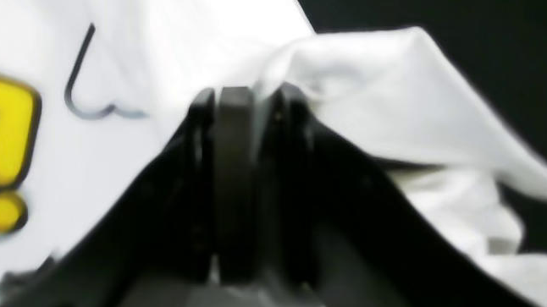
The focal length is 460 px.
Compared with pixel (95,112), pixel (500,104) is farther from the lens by 56 mm.
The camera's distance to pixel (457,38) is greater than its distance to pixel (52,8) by 51 mm.
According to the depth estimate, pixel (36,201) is 181 mm from the camera.
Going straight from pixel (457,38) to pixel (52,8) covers 201 mm.
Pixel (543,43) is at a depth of 262 mm.
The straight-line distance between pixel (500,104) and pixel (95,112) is 202 mm.
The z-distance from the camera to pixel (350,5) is 233 mm.
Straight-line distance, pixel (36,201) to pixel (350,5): 171 mm.
